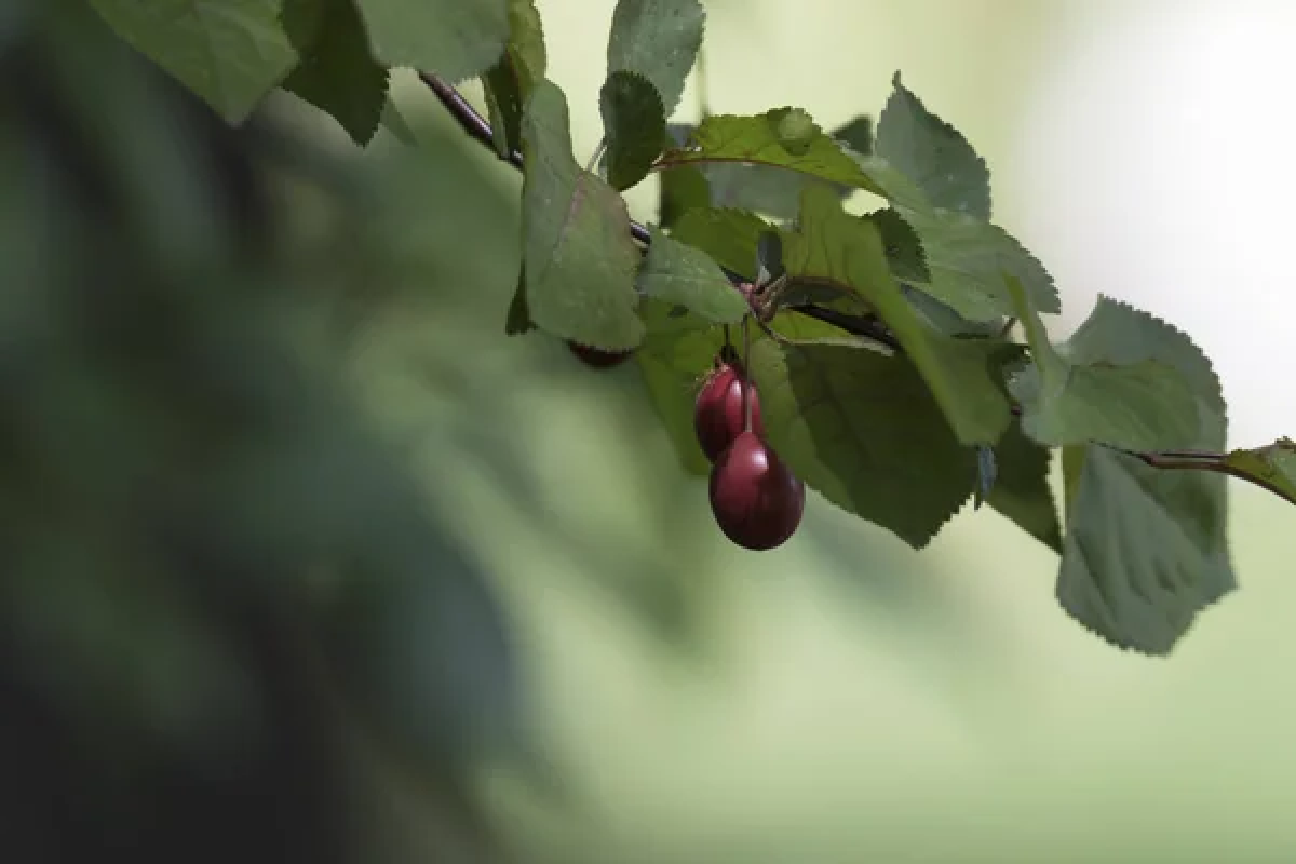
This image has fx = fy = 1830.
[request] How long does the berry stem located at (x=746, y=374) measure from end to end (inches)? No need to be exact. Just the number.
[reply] 1
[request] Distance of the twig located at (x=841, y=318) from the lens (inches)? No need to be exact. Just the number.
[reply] 14
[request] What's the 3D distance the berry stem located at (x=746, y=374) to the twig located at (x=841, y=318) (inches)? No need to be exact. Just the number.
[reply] 1
